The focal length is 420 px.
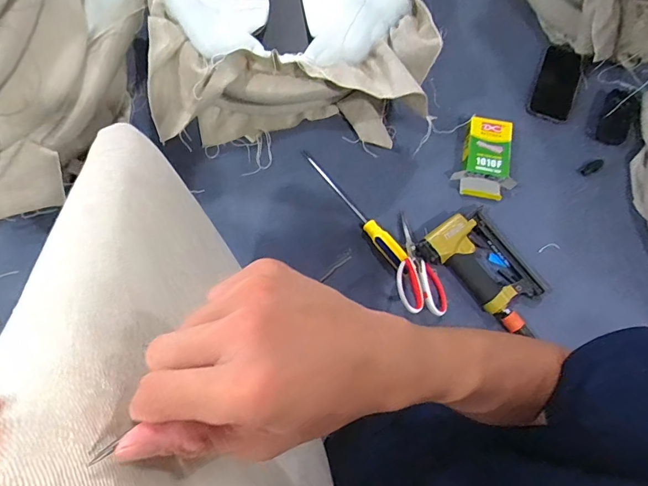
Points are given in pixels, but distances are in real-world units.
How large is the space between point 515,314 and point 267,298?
0.608 metres

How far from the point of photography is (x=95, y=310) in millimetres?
217

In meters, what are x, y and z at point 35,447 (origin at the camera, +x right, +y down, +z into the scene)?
(-0.106, 0.075, 0.154)

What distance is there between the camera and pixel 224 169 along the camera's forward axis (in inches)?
30.10

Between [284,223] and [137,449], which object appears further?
[284,223]

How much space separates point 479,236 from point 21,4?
2.457 feet

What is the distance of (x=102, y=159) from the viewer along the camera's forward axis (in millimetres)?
397

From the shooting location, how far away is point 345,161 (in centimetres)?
76.5

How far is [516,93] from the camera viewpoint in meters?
0.825

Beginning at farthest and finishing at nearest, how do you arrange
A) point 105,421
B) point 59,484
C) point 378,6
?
point 378,6, point 105,421, point 59,484

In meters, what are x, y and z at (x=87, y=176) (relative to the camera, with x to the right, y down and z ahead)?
(-0.211, -0.059, 0.372)

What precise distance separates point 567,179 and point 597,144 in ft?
0.281

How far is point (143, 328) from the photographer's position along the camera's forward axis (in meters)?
0.234

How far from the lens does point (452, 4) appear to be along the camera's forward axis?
2.824 feet

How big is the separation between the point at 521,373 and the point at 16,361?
0.312 m

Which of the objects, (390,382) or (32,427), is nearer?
(32,427)

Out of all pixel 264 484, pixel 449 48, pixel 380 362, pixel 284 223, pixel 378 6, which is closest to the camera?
pixel 380 362

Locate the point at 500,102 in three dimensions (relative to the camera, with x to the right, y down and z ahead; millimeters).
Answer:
(360, -286, 852)

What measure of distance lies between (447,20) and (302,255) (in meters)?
0.581

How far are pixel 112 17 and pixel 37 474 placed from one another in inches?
29.33

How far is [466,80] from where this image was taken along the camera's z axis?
34.40 inches

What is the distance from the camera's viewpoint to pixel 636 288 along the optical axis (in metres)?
0.724
